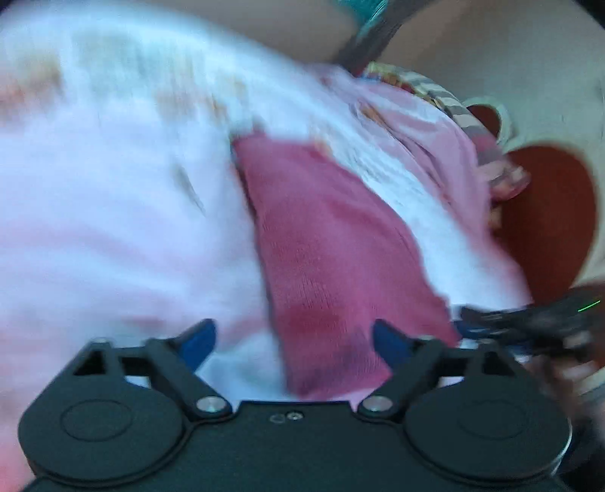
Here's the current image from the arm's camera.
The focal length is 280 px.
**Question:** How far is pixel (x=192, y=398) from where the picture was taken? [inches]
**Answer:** I'd say 2.4 in.

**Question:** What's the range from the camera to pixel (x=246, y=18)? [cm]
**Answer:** The depth is 113.7 cm.

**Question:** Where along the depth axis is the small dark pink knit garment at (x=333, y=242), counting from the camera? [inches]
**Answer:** Estimated at 7.1 in.

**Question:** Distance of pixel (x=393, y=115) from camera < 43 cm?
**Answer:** no

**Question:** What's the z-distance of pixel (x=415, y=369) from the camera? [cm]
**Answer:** Pixel (x=415, y=369) sits about 7.5 cm away.

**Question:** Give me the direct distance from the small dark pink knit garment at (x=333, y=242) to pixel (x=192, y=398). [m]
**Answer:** My estimate is 0.136 m.

